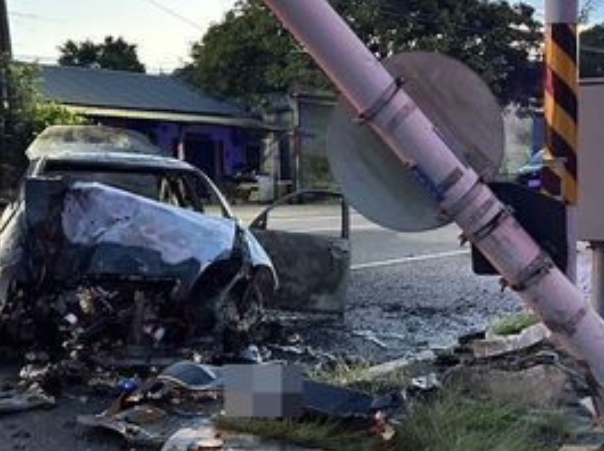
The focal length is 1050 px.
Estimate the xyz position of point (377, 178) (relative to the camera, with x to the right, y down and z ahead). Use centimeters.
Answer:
(31, -19, 431)

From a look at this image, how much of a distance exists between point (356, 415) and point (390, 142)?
125cm

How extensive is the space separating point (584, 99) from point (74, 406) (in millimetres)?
3428

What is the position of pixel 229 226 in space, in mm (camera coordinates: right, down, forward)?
(-548, 14, 7945)

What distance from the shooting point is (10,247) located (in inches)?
287

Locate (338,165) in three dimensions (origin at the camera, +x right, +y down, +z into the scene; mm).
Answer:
(150, -243, 4328)

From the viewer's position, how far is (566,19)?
5.35 m

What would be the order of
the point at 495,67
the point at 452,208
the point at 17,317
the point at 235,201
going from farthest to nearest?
1. the point at 495,67
2. the point at 235,201
3. the point at 17,317
4. the point at 452,208

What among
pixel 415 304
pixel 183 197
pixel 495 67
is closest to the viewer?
pixel 183 197

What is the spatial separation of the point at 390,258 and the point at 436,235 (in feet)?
12.3

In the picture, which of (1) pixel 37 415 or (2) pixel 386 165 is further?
(1) pixel 37 415

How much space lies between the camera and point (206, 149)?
42.3 meters

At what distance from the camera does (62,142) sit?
1278 cm

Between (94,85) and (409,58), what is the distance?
1417 inches

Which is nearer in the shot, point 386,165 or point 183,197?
point 386,165

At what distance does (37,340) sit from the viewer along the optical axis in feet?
24.6

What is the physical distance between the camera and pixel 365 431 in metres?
4.40

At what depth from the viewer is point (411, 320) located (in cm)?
956

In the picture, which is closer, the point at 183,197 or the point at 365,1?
the point at 183,197

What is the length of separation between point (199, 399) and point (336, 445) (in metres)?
1.94

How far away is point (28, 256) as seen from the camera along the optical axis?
7.17 m

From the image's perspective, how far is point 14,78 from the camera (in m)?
28.2

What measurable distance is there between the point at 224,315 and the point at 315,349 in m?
0.85
